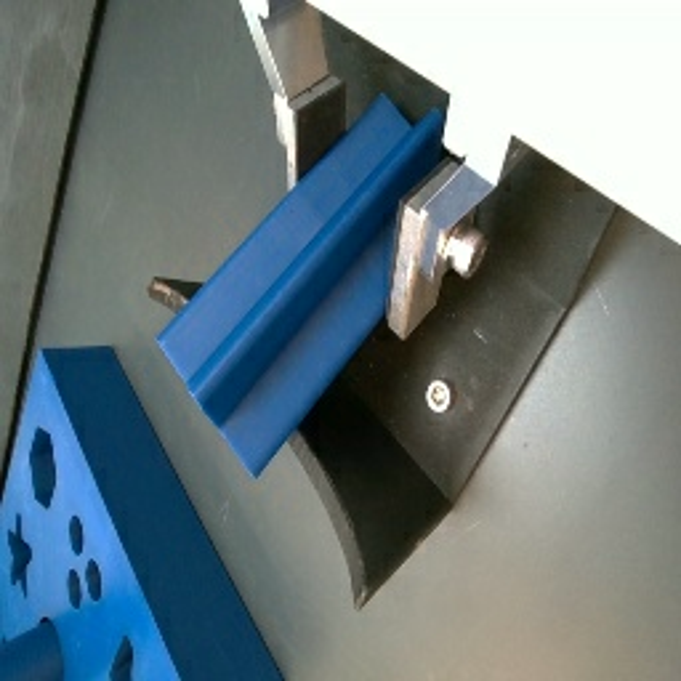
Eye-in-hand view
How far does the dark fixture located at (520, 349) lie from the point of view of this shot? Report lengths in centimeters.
15.2
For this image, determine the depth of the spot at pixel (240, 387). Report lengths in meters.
0.131
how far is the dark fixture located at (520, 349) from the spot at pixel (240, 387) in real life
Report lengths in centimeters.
10.0
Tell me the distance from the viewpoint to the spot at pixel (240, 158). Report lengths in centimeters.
24.3
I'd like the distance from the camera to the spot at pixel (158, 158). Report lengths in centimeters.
28.8
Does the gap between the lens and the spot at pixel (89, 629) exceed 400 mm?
no
